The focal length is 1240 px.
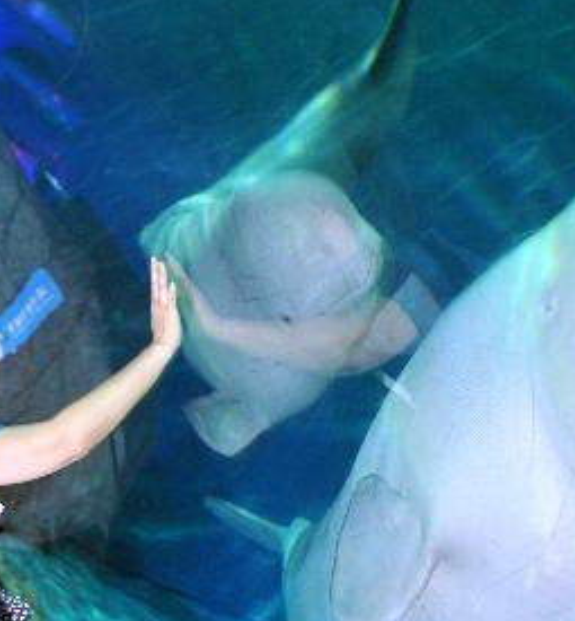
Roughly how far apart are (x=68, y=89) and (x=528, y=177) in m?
4.90

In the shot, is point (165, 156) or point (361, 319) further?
point (165, 156)

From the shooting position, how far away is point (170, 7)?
4774 millimetres

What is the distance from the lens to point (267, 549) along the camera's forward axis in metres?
3.77

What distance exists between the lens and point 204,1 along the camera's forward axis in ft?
14.2

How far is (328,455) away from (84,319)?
5.18 meters

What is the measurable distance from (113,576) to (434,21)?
5.19 meters

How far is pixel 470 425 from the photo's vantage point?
263 cm

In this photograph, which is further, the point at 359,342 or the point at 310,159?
the point at 310,159

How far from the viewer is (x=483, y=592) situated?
2.53m

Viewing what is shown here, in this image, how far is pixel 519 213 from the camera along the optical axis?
2162 millimetres

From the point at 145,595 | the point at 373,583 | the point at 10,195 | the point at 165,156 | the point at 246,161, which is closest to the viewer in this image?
the point at 373,583

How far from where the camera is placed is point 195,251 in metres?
4.09

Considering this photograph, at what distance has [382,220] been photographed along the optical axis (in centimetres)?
264

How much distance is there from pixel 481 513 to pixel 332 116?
1121mm

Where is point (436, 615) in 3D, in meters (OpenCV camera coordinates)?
(0.33, 0.67, 2.68)

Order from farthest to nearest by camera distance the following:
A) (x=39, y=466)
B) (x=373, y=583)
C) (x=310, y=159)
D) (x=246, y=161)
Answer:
(x=246, y=161) → (x=310, y=159) → (x=373, y=583) → (x=39, y=466)

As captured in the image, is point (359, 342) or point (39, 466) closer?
point (39, 466)

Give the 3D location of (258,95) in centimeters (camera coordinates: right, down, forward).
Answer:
(-9, -65, 392)

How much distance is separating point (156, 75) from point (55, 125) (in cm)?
243

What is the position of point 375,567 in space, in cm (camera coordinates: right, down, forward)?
(19, 56, 269)

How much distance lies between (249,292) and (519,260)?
4.98ft

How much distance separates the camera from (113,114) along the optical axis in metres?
5.68
